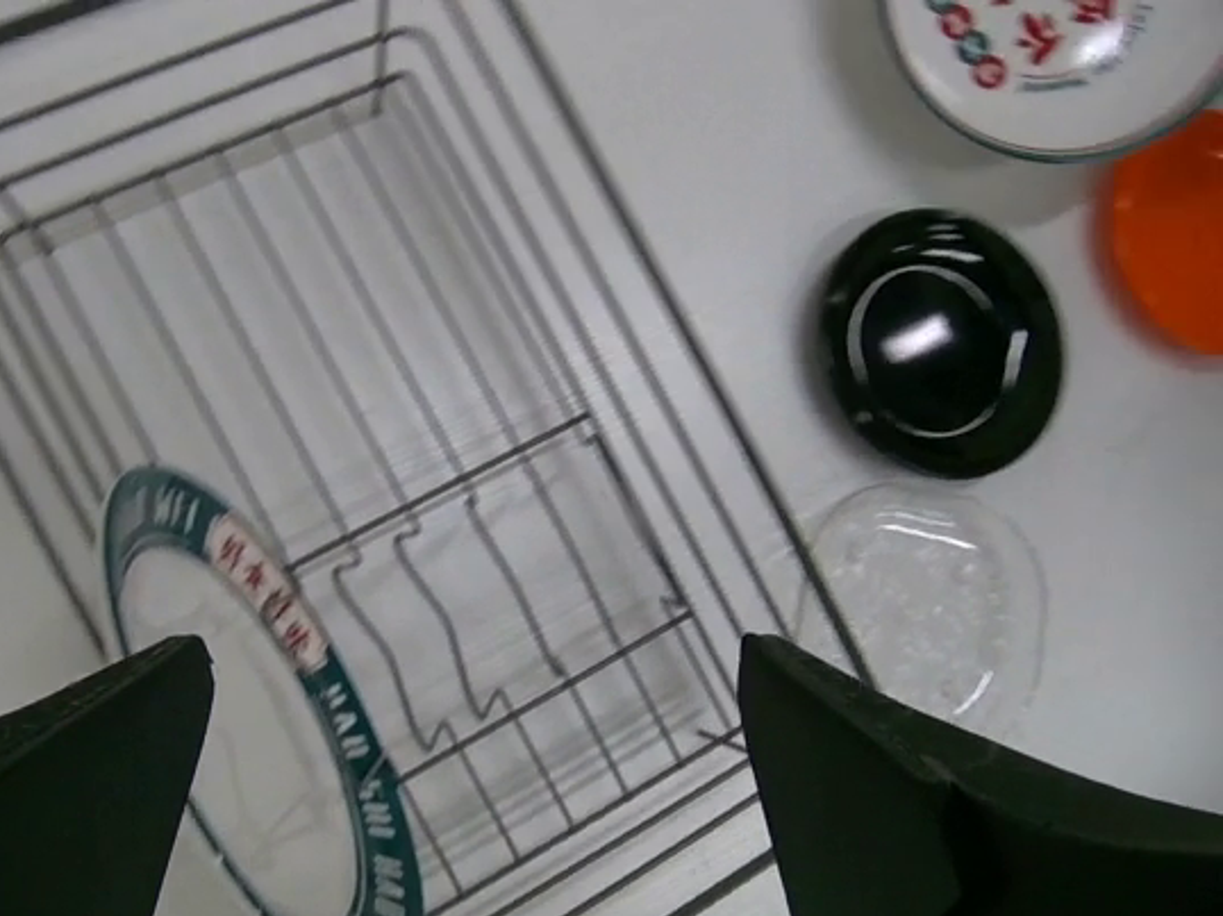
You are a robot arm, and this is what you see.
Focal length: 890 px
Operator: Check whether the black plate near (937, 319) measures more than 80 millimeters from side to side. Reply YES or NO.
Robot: YES
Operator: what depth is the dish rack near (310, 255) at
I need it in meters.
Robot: Its depth is about 0.435 meters.
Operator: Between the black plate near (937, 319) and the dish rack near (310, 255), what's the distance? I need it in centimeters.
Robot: The distance is about 33.8 centimeters.
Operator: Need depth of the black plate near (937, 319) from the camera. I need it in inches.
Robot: Somewhere near 19.2 inches.
